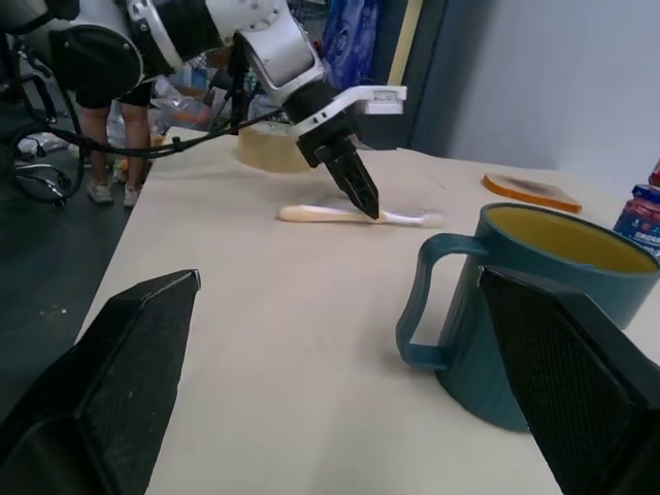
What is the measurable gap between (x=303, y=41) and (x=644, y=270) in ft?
1.016

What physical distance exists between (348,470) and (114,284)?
7.25 inches

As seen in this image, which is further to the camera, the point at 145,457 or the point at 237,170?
the point at 237,170

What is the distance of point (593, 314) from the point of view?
70mm

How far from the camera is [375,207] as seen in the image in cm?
40.0

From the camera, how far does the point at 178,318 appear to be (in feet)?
0.288

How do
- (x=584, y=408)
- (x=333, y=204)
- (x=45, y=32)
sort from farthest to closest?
(x=333, y=204), (x=45, y=32), (x=584, y=408)

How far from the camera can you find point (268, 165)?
513 mm

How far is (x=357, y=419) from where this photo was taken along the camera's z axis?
0.639 feet

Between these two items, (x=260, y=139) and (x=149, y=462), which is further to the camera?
(x=260, y=139)

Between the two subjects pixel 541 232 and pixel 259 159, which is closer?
pixel 541 232

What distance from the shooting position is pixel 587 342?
0.064m

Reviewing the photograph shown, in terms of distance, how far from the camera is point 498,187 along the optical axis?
1.989 ft

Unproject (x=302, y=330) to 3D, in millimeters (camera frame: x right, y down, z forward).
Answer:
(-14, 51, 249)

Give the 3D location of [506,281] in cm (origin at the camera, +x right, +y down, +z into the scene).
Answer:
(4.0, 0.8, 9.0)

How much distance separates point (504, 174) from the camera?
725 mm

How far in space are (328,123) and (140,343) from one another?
33.6 centimetres

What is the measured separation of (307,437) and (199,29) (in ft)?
1.058

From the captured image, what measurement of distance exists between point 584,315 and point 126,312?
0.079 m

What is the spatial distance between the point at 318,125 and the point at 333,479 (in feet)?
0.964

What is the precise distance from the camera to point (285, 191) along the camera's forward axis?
17.83 inches

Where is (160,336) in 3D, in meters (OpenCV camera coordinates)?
(-0.031, 0.017, 0.077)

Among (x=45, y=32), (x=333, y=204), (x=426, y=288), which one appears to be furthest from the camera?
(x=333, y=204)
